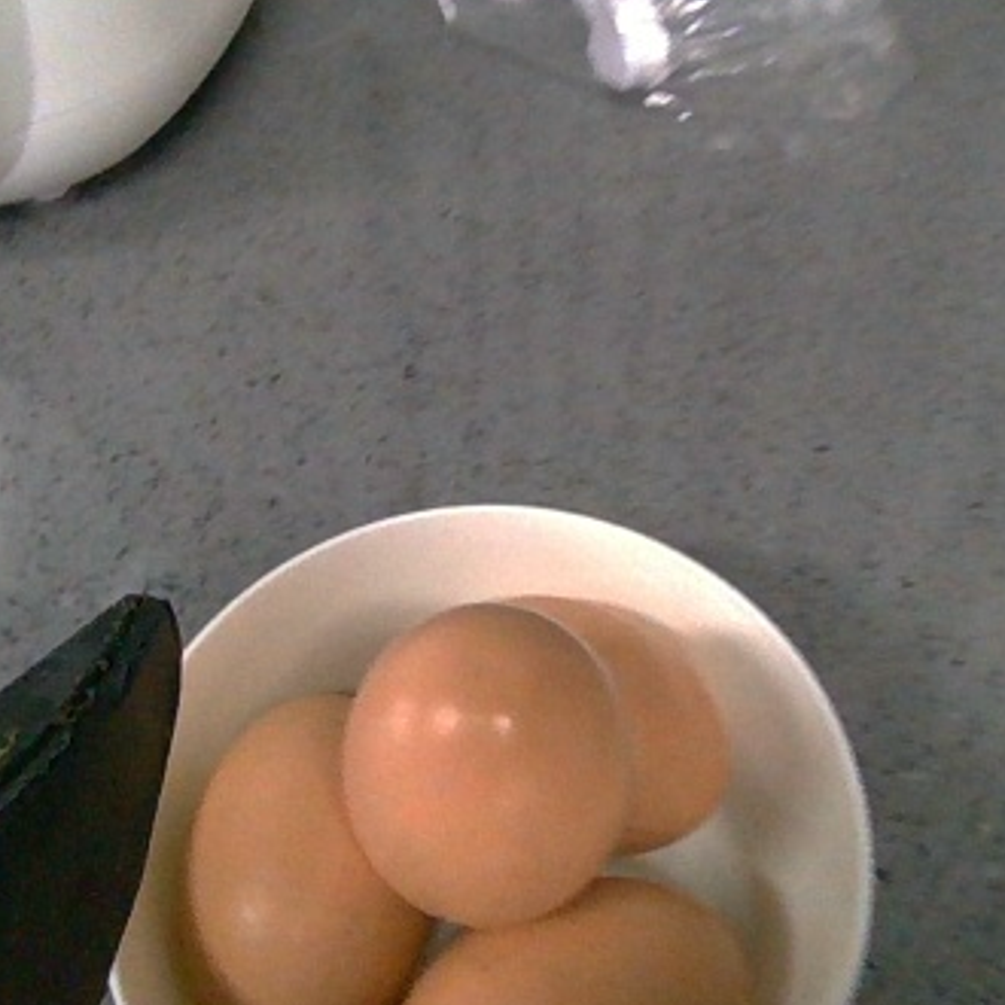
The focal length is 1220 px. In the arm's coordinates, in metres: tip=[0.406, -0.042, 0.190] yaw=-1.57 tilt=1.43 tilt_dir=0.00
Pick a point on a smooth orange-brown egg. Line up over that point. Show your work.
Smooth orange-brown egg: pixel (482, 762)
Going straight down, the gripper lands: below the picture
Gap right in the picture ≈ -0.016 m
Gap up in the picture ≈ 0.027 m
Picture right, in the arm's axes = (cos(yaw), sin(yaw)) = (cos(-1.57), sin(-1.57)) = (0.001, -1.000)
Picture up, in the arm's axes = (-sin(yaw), cos(yaw)) = (1.000, 0.001)
Move = gap right * picture right + gap up * picture up = -0.016 * (0.001, -1.000) + 0.027 * (1.000, 0.001) = (0.027, 0.016) m
New position = tip + move = (0.406, -0.042) + (0.027, 0.016) = (0.433, -0.026) m
Distance to move = sqrt(0.027^2 + 0.016^2) = 0.031 m
Lined up to begin with (within 0.02 m)? 0.031 >= 0.02, so no
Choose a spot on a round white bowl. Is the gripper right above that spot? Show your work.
Round white bowl: pixel (823, 802)
Going straight down, the gripper lands: below the picture
Gap right in the picture ≈ 0.037 m
Gap up in the picture ≈ 0.043 m
Picture right, in the arm's axes = (cos(yaw), sin(yaw)) = (cos(-1.57), sin(-1.57)) = (0.001, -1.000)
Picture up, in the arm's axes = (-sin(yaw), cos(yaw)) = (1.000, 0.001)
Move = gap right * picture right + gap up * picture up = 0.037 * (0.001, -1.000) + 0.043 * (1.000, 0.001) = (0.043, -0.037) m
New position = tip + move = (0.406, -0.042) + (0.043, -0.037) = (0.449, -0.079) m
Distance to move = sqrt(0.043^2 + (-0.037)^2) = 0.057 m
Lined up (within 0.02 m)? 0.057 >= 0.02, so no
